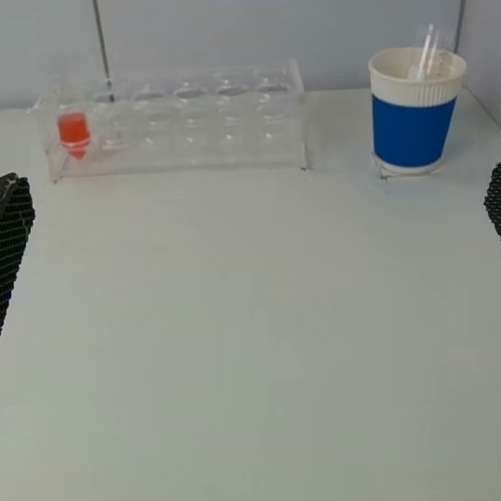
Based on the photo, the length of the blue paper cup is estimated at 4 in.
